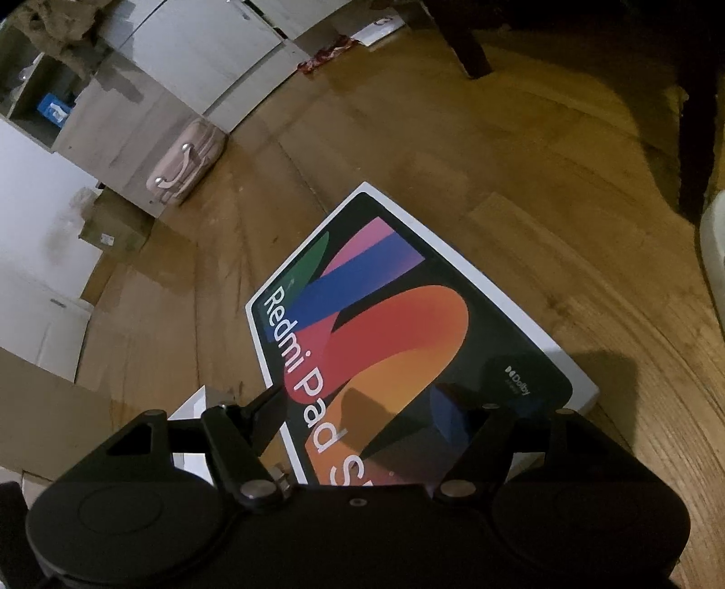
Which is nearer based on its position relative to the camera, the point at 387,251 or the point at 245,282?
the point at 387,251

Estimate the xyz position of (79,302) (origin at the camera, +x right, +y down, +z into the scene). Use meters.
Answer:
(-1.571, -0.078, 1.453)

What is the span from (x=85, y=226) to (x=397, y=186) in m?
1.239

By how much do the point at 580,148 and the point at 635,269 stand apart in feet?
0.418

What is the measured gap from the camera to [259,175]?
60.0 centimetres

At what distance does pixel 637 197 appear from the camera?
0.568 ft

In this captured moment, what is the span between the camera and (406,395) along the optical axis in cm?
18.5

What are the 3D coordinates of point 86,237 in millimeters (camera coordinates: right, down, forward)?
(-1036, -303, 972)

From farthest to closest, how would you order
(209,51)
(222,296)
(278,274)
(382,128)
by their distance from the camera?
(209,51)
(222,296)
(382,128)
(278,274)

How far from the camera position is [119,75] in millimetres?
701

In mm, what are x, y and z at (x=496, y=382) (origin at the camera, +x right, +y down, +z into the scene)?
(69, 33, 157)

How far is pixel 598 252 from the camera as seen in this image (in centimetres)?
18.3

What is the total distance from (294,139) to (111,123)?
2.742 ft

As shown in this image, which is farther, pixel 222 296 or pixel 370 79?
pixel 370 79

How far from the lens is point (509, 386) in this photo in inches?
5.95

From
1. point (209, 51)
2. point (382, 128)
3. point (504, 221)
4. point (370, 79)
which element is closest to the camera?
point (504, 221)

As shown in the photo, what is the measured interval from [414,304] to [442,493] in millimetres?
159

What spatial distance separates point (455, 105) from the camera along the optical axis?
0.342 m

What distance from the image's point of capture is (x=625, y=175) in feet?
0.603

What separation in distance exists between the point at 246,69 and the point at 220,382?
1035 millimetres

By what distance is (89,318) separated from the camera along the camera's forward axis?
1.475 meters

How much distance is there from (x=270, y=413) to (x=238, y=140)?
3.260 ft

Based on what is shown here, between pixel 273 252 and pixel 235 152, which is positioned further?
pixel 235 152
